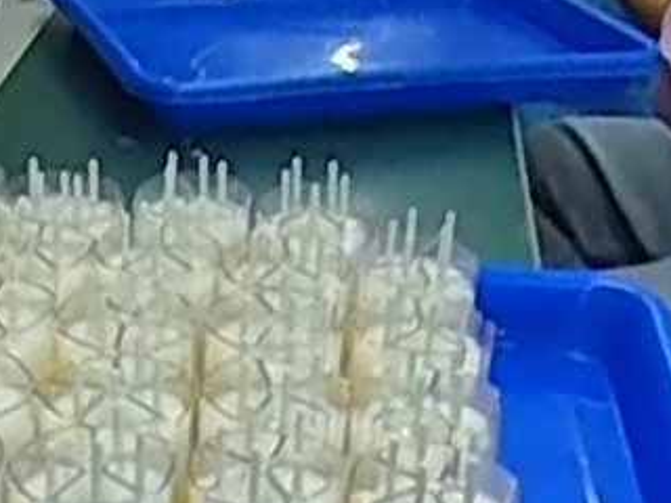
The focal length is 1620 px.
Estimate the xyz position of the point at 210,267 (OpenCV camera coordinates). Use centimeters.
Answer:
(-3.9, 0.5, 50.9)

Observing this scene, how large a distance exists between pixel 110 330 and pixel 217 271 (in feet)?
0.187

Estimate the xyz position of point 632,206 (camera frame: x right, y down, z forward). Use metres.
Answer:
(0.258, -0.039, 1.416)

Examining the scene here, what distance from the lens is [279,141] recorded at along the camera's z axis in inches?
35.97

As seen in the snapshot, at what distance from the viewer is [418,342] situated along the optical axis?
0.462m

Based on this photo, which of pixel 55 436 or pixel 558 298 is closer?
pixel 55 436

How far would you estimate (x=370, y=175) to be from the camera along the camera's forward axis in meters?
0.924

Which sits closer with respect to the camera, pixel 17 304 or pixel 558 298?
pixel 17 304

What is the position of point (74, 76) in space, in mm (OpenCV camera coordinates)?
(-151, -101, 935)

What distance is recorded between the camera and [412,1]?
1.101 metres

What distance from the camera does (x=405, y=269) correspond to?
0.512 metres

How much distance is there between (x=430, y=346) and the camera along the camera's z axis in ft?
1.511

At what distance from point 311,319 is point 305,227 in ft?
0.181

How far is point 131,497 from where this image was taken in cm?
38.7

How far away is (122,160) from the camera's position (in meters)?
0.863

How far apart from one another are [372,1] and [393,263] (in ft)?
1.968

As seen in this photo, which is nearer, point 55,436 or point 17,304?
point 55,436

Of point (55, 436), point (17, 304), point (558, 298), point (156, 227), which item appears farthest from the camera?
point (558, 298)

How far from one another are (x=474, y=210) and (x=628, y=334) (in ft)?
1.102

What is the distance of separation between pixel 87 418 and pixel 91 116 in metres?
0.486

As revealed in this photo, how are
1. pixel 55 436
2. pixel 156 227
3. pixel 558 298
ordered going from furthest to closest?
pixel 558 298
pixel 156 227
pixel 55 436

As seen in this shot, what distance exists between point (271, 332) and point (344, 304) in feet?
0.114

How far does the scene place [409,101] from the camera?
92.3 cm
